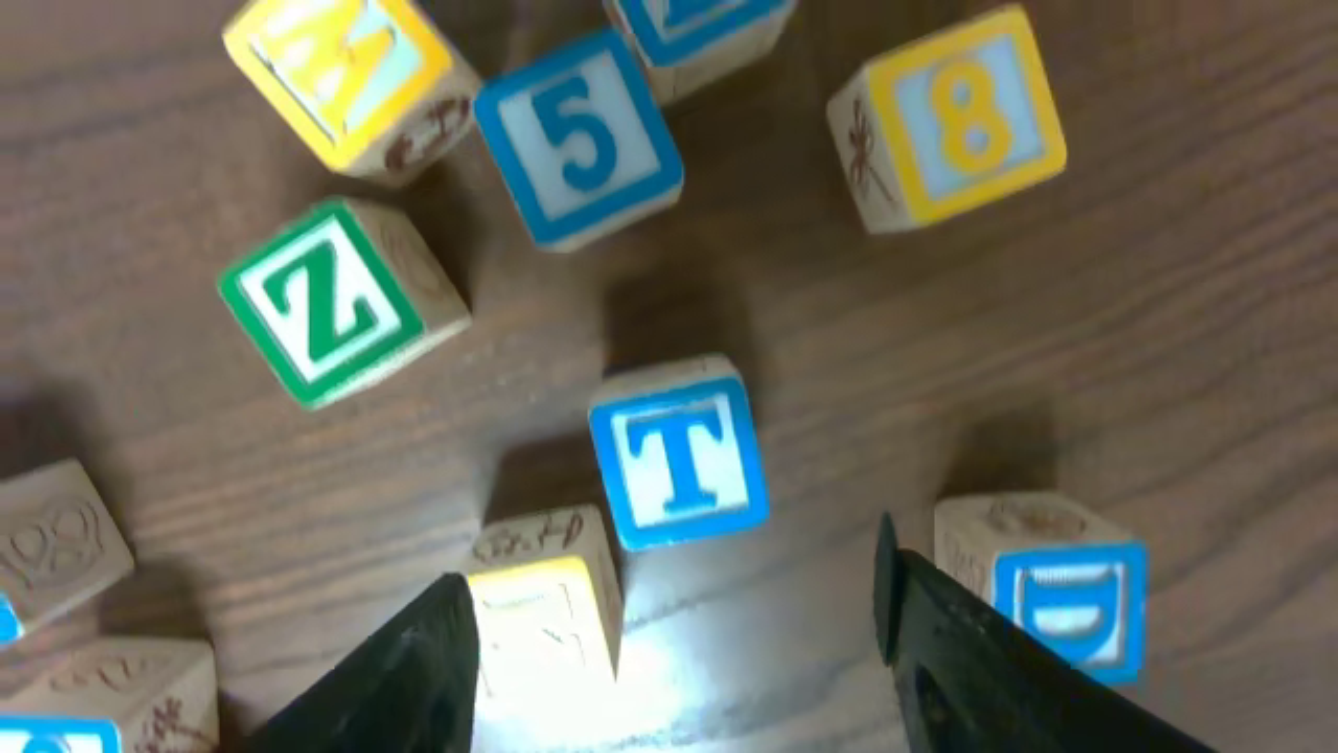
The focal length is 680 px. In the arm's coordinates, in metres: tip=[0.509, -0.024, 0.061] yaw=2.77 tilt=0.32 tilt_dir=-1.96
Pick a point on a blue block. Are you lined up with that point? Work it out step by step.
Blue block: pixel (676, 436)
Going straight down, the gripper lands at: (661, 533)
Gap right in the picture ≈ 0.003 m
Gap up in the picture ≈ 0.020 m
Picture right, in the arm's axes = (cos(yaw), sin(yaw)) = (cos(2.77), sin(2.77)) = (-0.932, 0.363)
Picture up, in the arm's axes = (-sin(yaw), cos(yaw)) = (-0.363, -0.932)
Move = gap right × picture right + gap up × picture up = 0.003 × (-0.932, 0.363) + 0.020 × (-0.363, -0.932) = (-0.010, -0.018) m
New position = tip + move = (0.509, -0.024) + (-0.010, -0.018) = (0.499, -0.042) m
Distance to move = √((-0.010)² + (-0.018)²) = 0.021 m
Lined up (within 0.02 m)? 0.021 ≥ 0.02, so no
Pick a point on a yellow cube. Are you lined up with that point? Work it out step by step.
Yellow cube: pixel (356, 70)
Going straight down, the gripper lands at: (661, 533)
Gap right in the picture ≈ -0.053 m
Gap up in the picture ≈ 0.084 m
Picture right, in the arm's axes = (cos(yaw), sin(yaw)) = (cos(2.77), sin(2.77)) = (-0.932, 0.363)
Picture up, in the arm's axes = (-sin(yaw), cos(yaw)) = (-0.363, -0.932)
Move = gap right × picture right + gap up × picture up = -0.053 × (-0.932, 0.363) + 0.084 × (-0.363, -0.932) = (0.019, -0.098) m
New position = tip + move = (0.509, -0.024) + (0.019, -0.098) = (0.528, -0.122) m
Distance to move = √(0.019² + (-0.098)²) = 0.100 m
Lined up (within 0.02 m)? 0.100 ≥ 0.02, so no
